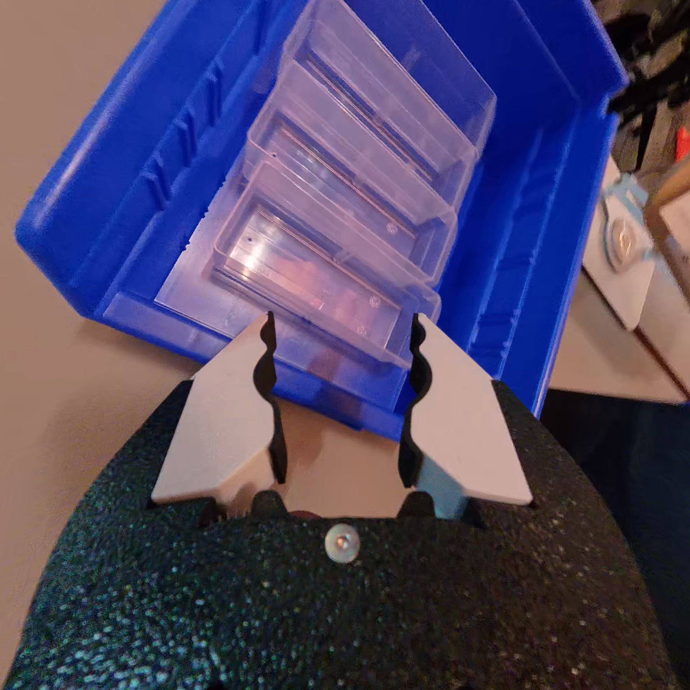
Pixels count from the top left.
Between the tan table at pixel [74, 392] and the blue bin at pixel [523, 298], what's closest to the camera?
The tan table, it seems.
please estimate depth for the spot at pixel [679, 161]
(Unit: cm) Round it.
22 cm or so.
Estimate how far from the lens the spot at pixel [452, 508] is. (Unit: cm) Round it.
It's roughly 7 cm from the lens.
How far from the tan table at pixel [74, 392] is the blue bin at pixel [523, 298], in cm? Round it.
Somewhere around 27 cm.
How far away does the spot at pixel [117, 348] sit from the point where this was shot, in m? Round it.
About 0.16 m from the camera.
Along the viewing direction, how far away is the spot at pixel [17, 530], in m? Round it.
Approximately 0.14 m.
